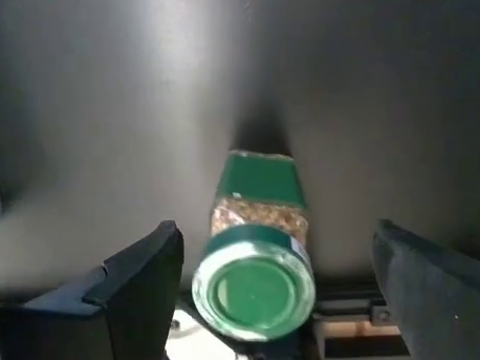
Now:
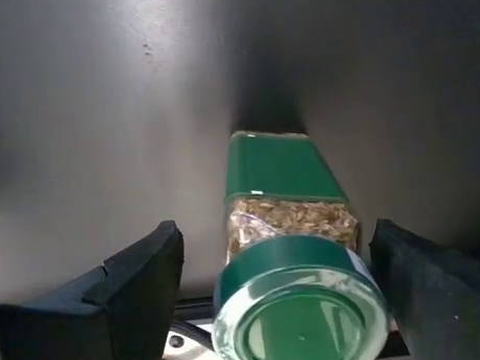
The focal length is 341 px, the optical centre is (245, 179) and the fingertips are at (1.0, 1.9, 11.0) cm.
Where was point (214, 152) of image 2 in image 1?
[214, 165]
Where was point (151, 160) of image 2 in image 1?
[163, 169]
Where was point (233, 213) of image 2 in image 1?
[217, 208]
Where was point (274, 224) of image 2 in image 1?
[244, 217]
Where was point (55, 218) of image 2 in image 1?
[82, 213]
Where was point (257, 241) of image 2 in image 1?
[229, 227]
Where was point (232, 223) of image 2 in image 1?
[215, 214]
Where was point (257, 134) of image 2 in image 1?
[248, 154]
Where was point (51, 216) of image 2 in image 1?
[80, 211]
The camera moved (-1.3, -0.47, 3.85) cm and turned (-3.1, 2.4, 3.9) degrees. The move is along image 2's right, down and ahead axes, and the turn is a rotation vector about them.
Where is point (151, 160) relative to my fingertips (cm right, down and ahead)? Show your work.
In image 1: (163, 169)
Lens distortion: small
Without the rotation = (163, 169) rotated by (3.1, -2.4, -3.9) degrees = (146, 156)
Disparity in x = 146 - 151 = -5 px, too small to triangulate
Depth ≈ 17.6 cm
Right of the camera = (x - centre x) × depth / focal length = (151 - 245) × 17.6 / 341 = -4.9 cm
Down from the camera = (y - centre y) × depth / focal length = (160 - 179) × 17.6 / 341 = -1.0 cm
Offset = (right, down, depth) - fingertips = (-4.9, -1.0, 17.6) - (1.0, 1.9, 11.0) = (-5.9, -2.9, 6.6) cm
Is that point where the fingertips would close? no
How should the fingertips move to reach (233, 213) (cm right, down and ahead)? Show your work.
In image 1: (217, 208)
Lens distortion: small
Without the rotation = (217, 208) rotated by (3.1, -2.4, -3.9) degrees = (204, 192)
Disparity in x = 204 - 233 = -29 px
Pixels from centre = 204 - 245 = -41 px
Depth = (focal length × move right - pixels from centre × move ahead) / disparity = (341 × (-1.3) - (-41) × 3.85) / (-29) = (-443.3 - (-157.85)) / (-29) = -285.45 / (-29) = 9.8 cm
Right of the camera = (x - centre x) × depth / focal length = (233 - 245) × 9.8 / 341 = -0.3 cm
Down from the camera = (y - centre y) × depth / focal length = (213 - 179) × 9.8 / 341 = 1.0 cm
Offset = (right, down, depth) - fingertips = (-0.3, 1.0, 9.8) - (1.0, 1.9, 11.0) = (-1.3, -0.9, -1.2) cm
Is that point where the fingertips would close? maybe
